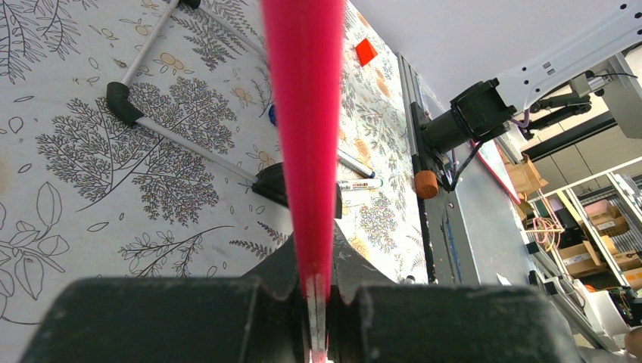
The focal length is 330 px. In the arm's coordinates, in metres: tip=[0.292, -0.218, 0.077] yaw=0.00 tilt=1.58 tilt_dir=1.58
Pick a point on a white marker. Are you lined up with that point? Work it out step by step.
White marker: at (362, 184)
Where the gripper would land if it went straight down: (234, 275)
Error right in the picture ≈ 0.123 m
Error up in the picture ≈ 0.138 m
Picture right, in the arm's axes = (cos(yaw), sin(yaw)) = (cos(0.00), sin(0.00)) = (1.000, 0.000)
Picture up, in the arm's axes = (-sin(yaw), cos(yaw)) = (0.000, 1.000)
Move = error right · picture right + error up · picture up = 0.123 · (1.000, 0.000) + 0.138 · (0.000, 1.000) = (0.123, 0.138) m
Goal = tip + move = (0.292, -0.218) + (0.123, 0.138) = (0.415, -0.080) m
Distance to move = √(0.123² + 0.138²) = 0.185 m
Lined up (within 0.02 m)? 0.185 ≥ 0.02, so no
